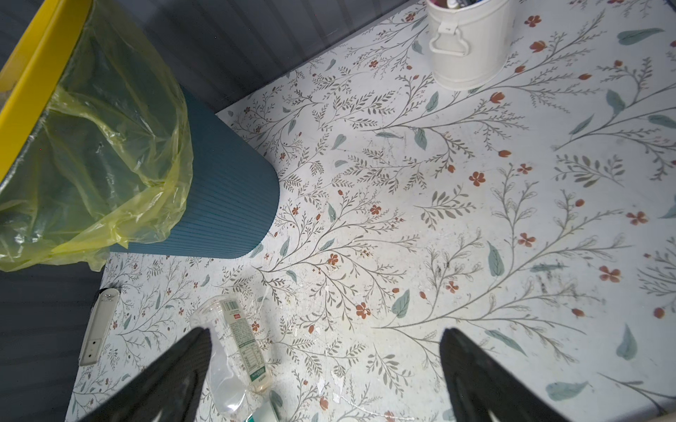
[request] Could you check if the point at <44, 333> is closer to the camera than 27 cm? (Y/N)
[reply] N
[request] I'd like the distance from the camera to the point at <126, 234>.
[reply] I'd estimate 22 cm.
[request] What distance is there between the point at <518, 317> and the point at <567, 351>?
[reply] roughly 4 cm
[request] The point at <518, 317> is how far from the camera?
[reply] Depth: 23 cm.
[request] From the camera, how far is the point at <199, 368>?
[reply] The depth is 9 cm.
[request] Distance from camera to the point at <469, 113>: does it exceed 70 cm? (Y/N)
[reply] N
